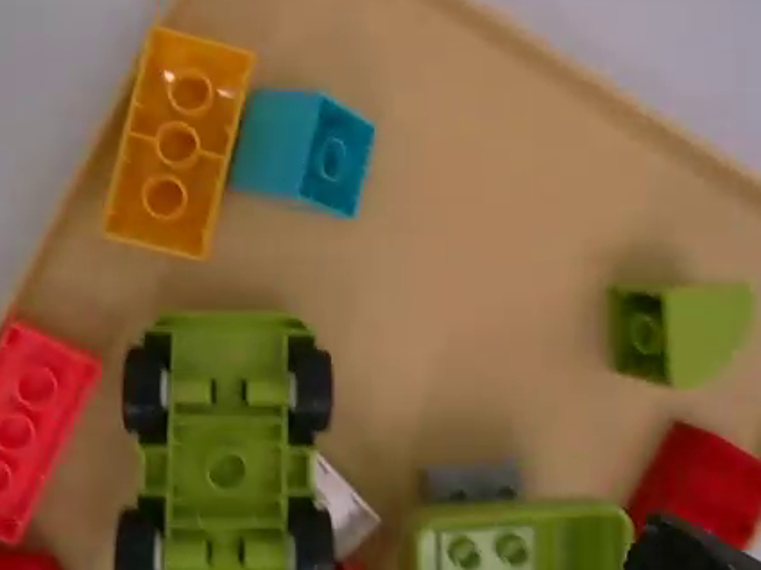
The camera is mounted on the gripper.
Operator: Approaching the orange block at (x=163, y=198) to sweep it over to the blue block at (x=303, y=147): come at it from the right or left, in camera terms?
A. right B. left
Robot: B.
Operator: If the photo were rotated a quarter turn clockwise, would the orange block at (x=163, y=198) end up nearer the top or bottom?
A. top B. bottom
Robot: A.
